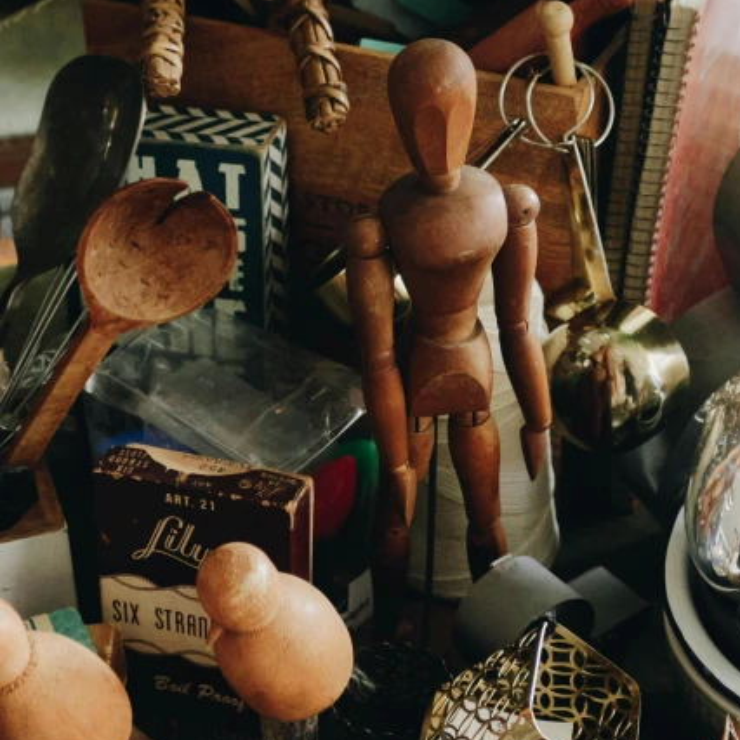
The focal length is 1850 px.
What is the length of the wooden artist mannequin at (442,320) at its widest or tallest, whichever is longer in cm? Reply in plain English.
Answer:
Measured along its longest side, the wooden artist mannequin at (442,320) is about 24.2 centimetres.
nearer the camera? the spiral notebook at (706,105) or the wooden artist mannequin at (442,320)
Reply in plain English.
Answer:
Of the spiral notebook at (706,105) and the wooden artist mannequin at (442,320), the camera is closer to the wooden artist mannequin.
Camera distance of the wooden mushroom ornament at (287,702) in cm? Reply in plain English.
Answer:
Along the camera's viewing axis, the wooden mushroom ornament at (287,702) is 68.2 centimetres out.
